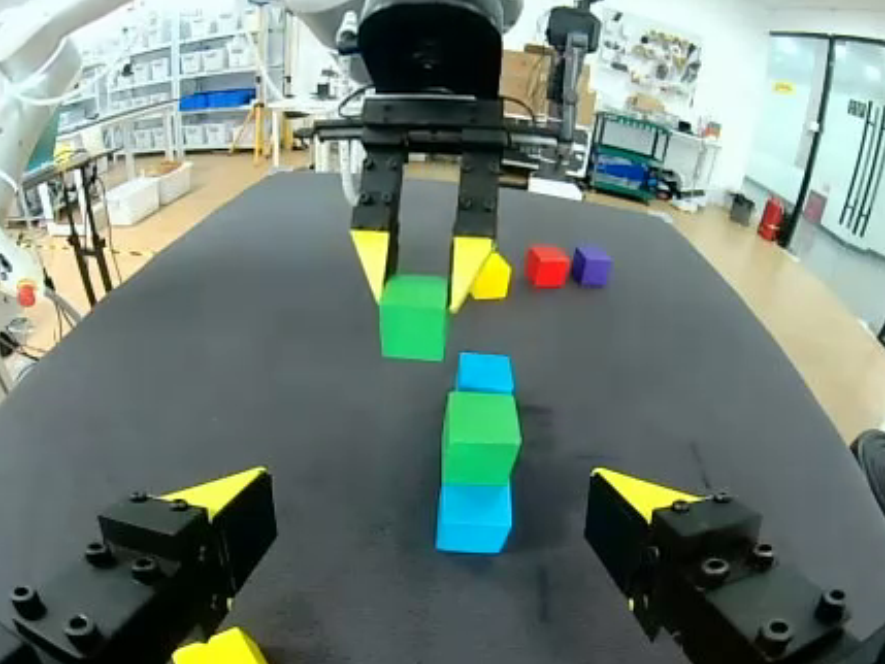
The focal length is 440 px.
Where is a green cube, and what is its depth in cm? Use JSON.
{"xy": [481, 425], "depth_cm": 17.5}
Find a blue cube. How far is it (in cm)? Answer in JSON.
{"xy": [471, 512], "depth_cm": 17.3}
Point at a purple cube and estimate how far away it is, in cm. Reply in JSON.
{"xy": [591, 264], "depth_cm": 41.4}
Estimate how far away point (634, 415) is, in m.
0.271
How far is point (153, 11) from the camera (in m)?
3.055
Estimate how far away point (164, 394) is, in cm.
23.9
